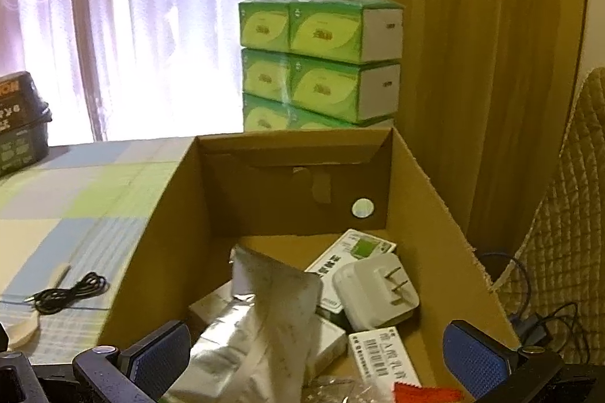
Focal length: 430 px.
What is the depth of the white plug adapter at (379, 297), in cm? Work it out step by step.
True size ≈ 6.2 cm
Edges: (360, 258), (392, 325)
Apparent size = √((392 − 360)² + (325 − 258)²) = 74 px
Depth = focal length × true size / apparent size = 430 × 6.2 / 74 = 36.0 cm
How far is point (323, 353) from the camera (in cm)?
32.0
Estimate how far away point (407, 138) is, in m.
0.796
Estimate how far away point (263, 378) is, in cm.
24.5
